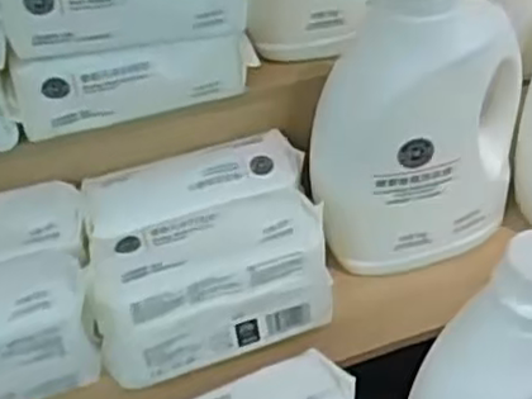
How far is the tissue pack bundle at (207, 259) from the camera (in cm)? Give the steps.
Endpoints: (87, 294), (322, 229)
True span ≈ 21.3 cm
Span in the image = √((322 - 87)² + (294 - 229)²) = 244 px
Focal length ≈ 830 px
Distance from the camera = focal length · true span / span in the image = 830 · 21.3 / 244 = 72.5 cm
